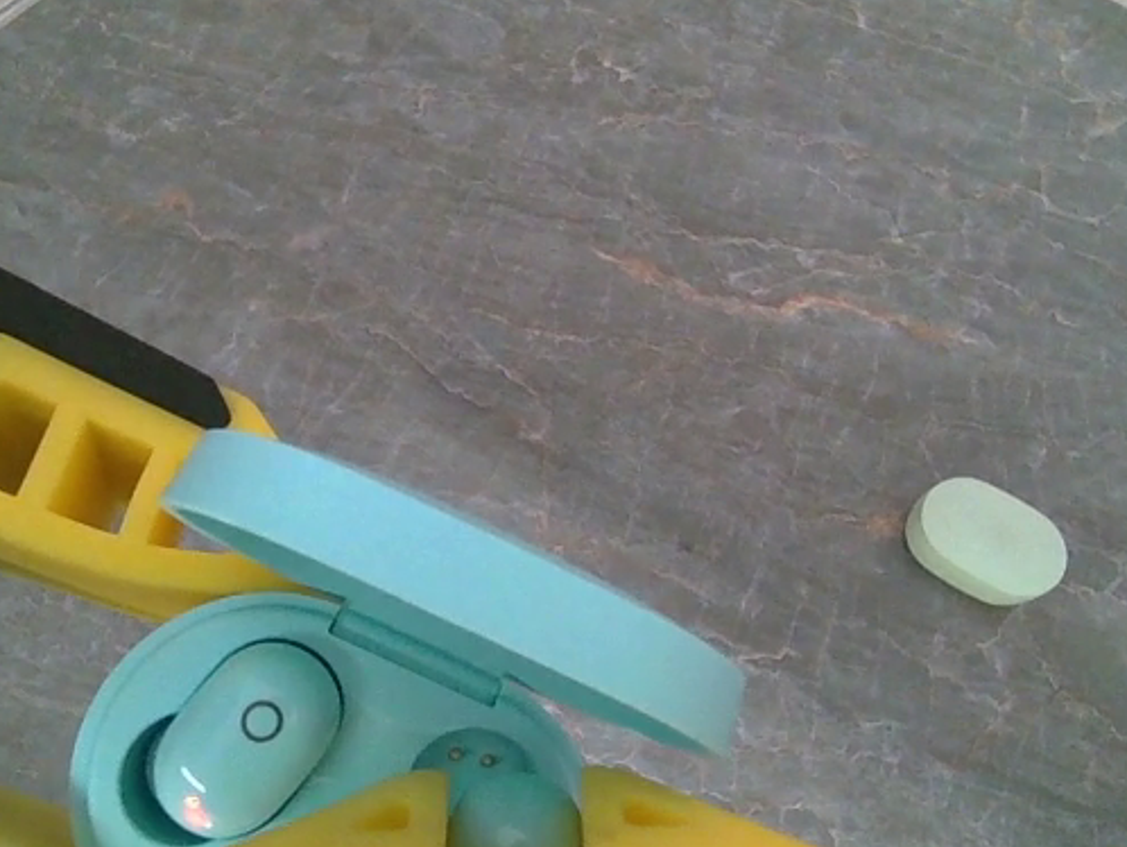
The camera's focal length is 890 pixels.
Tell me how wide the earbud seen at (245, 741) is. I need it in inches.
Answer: 0.6 in.
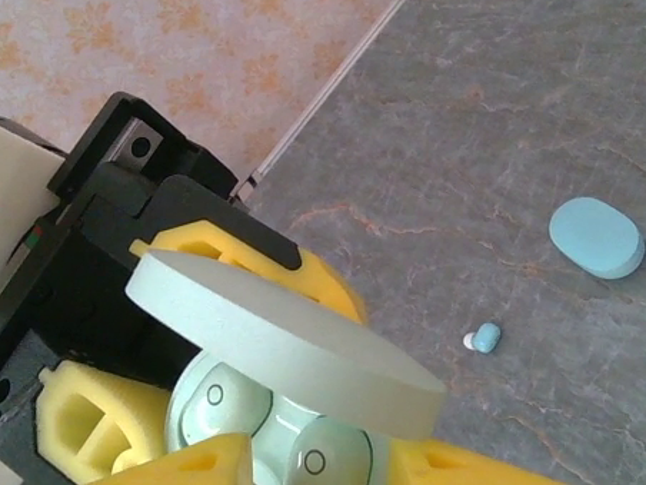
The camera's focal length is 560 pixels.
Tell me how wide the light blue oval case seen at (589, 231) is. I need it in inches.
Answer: 1.6 in.
